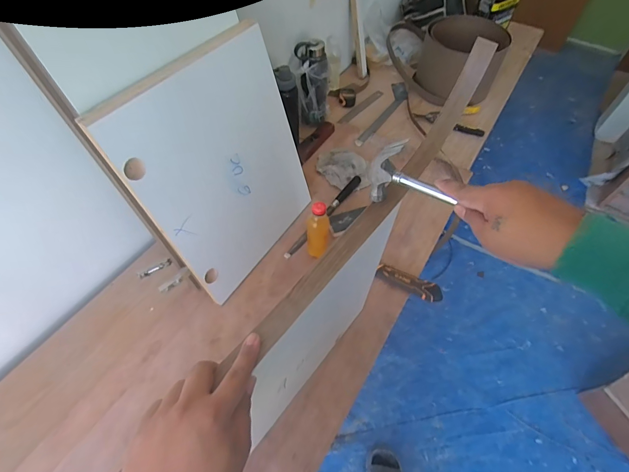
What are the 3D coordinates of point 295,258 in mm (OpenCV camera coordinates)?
(-48, 58, 881)

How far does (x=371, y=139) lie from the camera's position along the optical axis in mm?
1161

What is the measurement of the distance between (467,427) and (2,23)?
4.977ft

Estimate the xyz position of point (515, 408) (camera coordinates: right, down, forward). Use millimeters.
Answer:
(720, 618, 1248)

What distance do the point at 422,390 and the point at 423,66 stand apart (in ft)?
3.939

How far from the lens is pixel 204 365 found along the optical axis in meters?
0.337

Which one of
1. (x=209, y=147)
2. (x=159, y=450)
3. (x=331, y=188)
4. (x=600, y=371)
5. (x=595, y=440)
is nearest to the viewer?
(x=159, y=450)

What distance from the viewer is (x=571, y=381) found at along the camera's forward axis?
1299 mm

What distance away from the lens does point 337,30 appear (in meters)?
1.181

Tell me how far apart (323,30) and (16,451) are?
128.7cm

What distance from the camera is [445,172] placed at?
104.0cm

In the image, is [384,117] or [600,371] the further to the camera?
[600,371]

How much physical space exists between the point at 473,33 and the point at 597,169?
1.297 m

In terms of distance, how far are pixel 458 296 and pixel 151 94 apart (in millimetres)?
1403

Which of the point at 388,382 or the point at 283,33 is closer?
the point at 283,33

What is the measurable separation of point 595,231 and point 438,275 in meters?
1.337

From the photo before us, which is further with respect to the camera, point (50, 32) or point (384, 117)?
point (384, 117)

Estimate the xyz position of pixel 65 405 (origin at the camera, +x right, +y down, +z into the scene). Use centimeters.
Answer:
(-48.7, 33.1, 68.0)

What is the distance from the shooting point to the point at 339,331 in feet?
2.470

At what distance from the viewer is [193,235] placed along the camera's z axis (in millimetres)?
683

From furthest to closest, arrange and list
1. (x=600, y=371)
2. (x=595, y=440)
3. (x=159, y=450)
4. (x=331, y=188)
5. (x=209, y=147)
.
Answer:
1. (x=600, y=371)
2. (x=595, y=440)
3. (x=331, y=188)
4. (x=209, y=147)
5. (x=159, y=450)

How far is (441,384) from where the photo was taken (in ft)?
4.295

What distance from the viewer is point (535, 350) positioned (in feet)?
4.439
